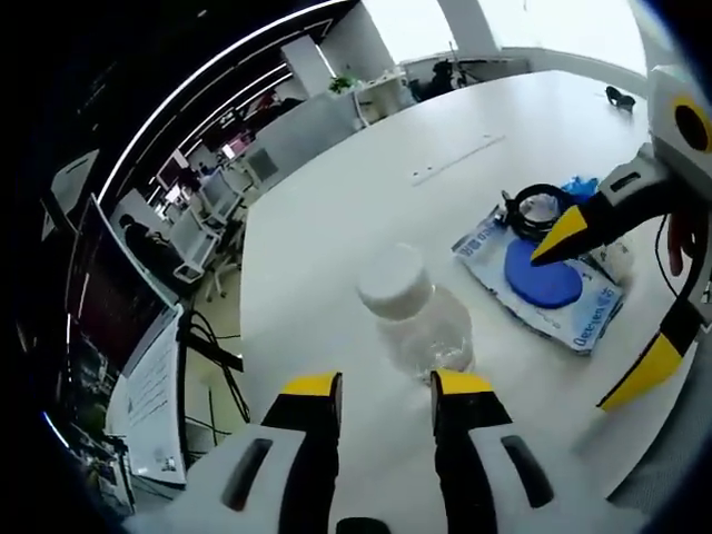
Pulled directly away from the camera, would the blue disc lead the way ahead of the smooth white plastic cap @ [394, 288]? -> Yes
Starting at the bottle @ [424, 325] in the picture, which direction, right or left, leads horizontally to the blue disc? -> Right
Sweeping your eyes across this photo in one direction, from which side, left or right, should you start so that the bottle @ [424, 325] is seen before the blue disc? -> Left
